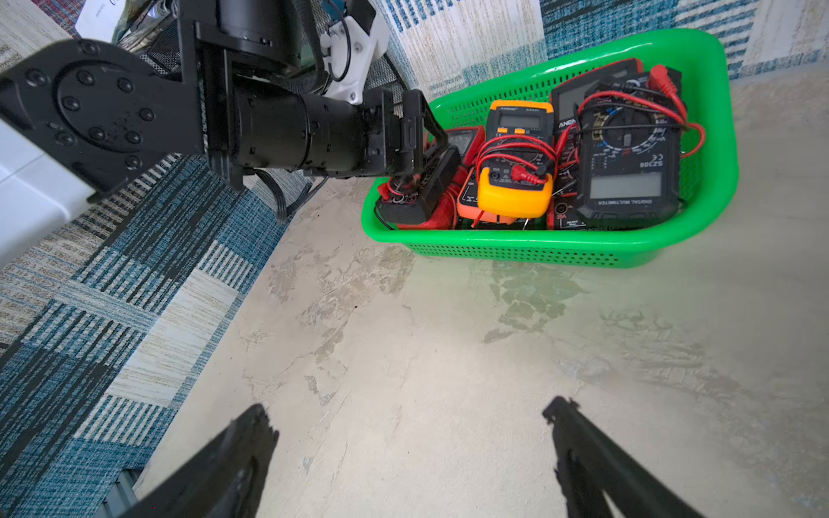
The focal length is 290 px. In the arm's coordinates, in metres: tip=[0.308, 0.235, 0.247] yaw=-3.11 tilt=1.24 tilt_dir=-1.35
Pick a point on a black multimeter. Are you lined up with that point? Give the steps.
Black multimeter: pixel (628, 169)
Where the gripper would land if lowered vertically: (540, 492)
Gap right in the picture ≈ 0.140 m
Gap up in the picture ≈ 0.178 m
Picture right, in the arm's axes = (cos(yaw), sin(yaw)) = (cos(-3.11), sin(-3.11)) = (-1.000, -0.032)
Picture up, in the arm's axes = (-sin(yaw), cos(yaw)) = (0.032, -1.000)
Move = gap right × picture right + gap up × picture up = 0.140 × (-1.000, -0.032) + 0.178 × (0.032, -1.000) = (-0.134, -0.182) m
New position = tip + move = (0.308, 0.235) + (-0.134, -0.182) = (0.174, 0.053) m
Distance to move = √((-0.134)² + (-0.182)²) = 0.226 m
Lined up (within 0.02 m)? 0.226 ≥ 0.02, so no
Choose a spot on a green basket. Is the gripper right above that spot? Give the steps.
Green basket: pixel (689, 51)
Where the gripper would land if lowered vertically: (540, 492)
Gap right in the picture ≈ 0.250 m
Gap up in the picture ≈ 0.312 m
Picture right, in the arm's axes = (cos(yaw), sin(yaw)) = (cos(-3.11), sin(-3.11)) = (-1.000, -0.032)
Picture up, in the arm's axes = (-sin(yaw), cos(yaw)) = (0.032, -1.000)
Move = gap right × picture right + gap up × picture up = 0.250 × (-1.000, -0.032) + 0.312 × (0.032, -1.000) = (-0.240, -0.320) m
New position = tip + move = (0.308, 0.235) + (-0.240, -0.320) = (0.068, -0.085) m
Distance to move = √((-0.240)² + (-0.320)²) = 0.400 m
Lined up (within 0.02 m)? 0.400 ≥ 0.02, so no
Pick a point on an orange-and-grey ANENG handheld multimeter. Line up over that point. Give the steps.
Orange-and-grey ANENG handheld multimeter: pixel (516, 160)
Where the gripper would land if lowered vertically: (540, 492)
Gap right in the picture ≈ 0.066 m, after correcting for the viewing angle (in raw pixels, the point is left of the landing spot)
Gap up in the picture ≈ 0.219 m
Picture right, in the arm's axes = (cos(yaw), sin(yaw)) = (cos(-3.11), sin(-3.11)) = (-1.000, -0.032)
Picture up, in the arm's axes = (-sin(yaw), cos(yaw)) = (0.032, -1.000)
Move = gap right × picture right + gap up × picture up = 0.066 × (-1.000, -0.032) + 0.219 × (0.032, -1.000) = (-0.059, -0.221) m
New position = tip + move = (0.308, 0.235) + (-0.059, -0.221) = (0.249, 0.014) m
Distance to move = √((-0.059)² + (-0.221)²) = 0.229 m
Already lined up (within 0.02 m)? 0.229 ≥ 0.02, so no
